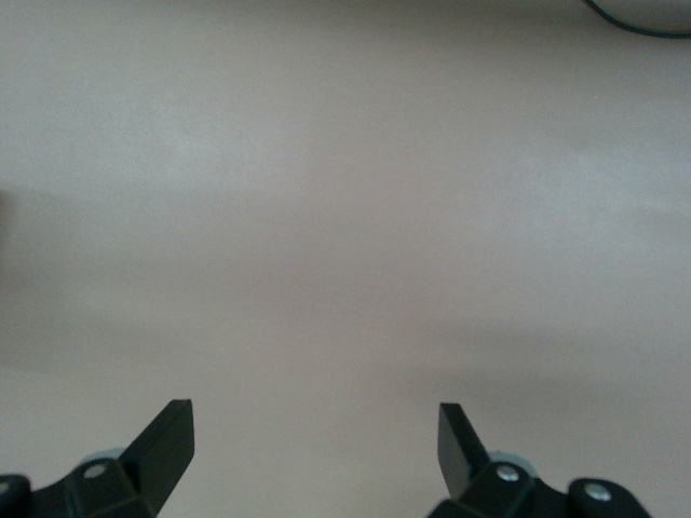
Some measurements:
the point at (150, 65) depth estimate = 21 in
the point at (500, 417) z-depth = 23 in
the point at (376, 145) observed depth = 22 in
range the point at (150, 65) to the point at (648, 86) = 26 in
